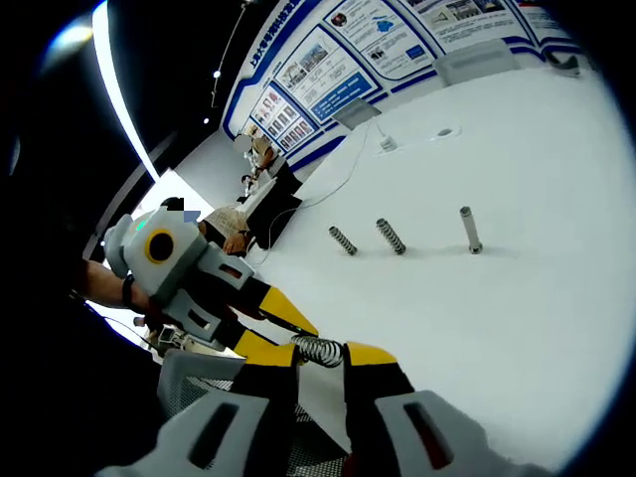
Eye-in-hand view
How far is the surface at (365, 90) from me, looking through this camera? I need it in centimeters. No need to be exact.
Roughly 186 cm.
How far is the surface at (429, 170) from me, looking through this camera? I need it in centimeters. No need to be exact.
Roughly 34 cm.
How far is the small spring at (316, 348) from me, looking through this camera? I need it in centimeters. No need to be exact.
Roughly 11 cm.
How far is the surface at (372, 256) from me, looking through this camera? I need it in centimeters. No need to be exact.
Roughly 30 cm.
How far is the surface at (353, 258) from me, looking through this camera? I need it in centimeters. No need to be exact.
Roughly 33 cm.
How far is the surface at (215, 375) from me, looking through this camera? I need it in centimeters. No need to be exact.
Roughly 24 cm.
